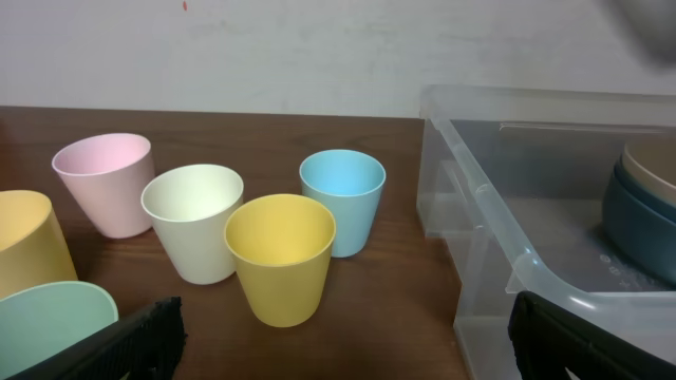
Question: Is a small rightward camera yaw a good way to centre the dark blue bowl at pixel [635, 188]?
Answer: yes

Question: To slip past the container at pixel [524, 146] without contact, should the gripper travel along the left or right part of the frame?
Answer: left

